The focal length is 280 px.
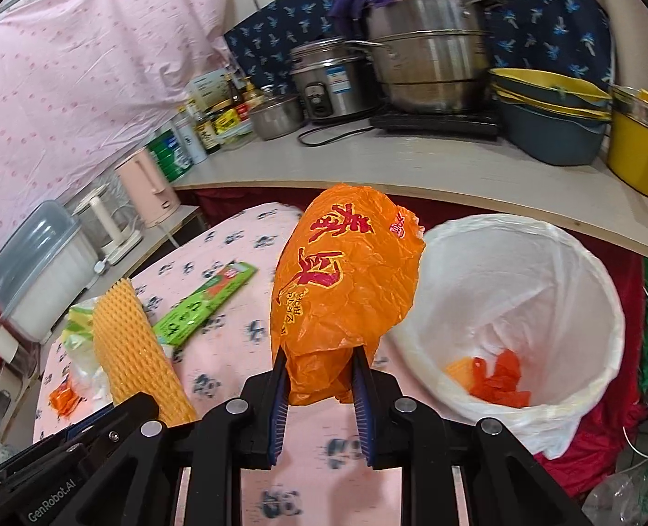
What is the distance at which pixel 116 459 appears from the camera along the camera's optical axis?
1.76 inches

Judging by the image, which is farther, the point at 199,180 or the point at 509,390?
the point at 199,180

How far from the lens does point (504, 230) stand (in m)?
0.300

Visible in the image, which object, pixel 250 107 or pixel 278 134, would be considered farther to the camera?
pixel 250 107

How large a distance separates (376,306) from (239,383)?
0.205 metres

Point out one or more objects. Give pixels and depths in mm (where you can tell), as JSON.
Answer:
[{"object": "pink kettle", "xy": [148, 185], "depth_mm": 736}, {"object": "rice cooker", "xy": [329, 88], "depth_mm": 663}, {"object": "crumpled orange plastic bag", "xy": [342, 285], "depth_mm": 110}, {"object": "white-lined trash bin", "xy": [513, 295], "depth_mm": 340}, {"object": "yellow pot", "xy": [641, 147]}, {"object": "curved counter", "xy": [411, 166], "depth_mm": 429}]

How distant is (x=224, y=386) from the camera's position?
258mm

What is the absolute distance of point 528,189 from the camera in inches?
12.12

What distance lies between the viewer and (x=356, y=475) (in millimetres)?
163

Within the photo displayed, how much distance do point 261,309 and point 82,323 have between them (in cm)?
28.4

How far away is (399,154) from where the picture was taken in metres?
0.478

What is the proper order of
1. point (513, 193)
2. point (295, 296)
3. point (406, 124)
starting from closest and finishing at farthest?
point (295, 296), point (513, 193), point (406, 124)

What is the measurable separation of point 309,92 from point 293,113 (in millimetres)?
120

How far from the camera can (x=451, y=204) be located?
36.4cm

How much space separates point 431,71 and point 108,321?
589 mm

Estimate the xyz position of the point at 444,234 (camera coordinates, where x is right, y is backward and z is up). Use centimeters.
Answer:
(13.9, -30.9, 3.4)

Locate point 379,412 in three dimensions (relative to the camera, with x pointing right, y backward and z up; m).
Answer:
(0.017, -0.075, -0.044)

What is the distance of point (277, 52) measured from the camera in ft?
3.056
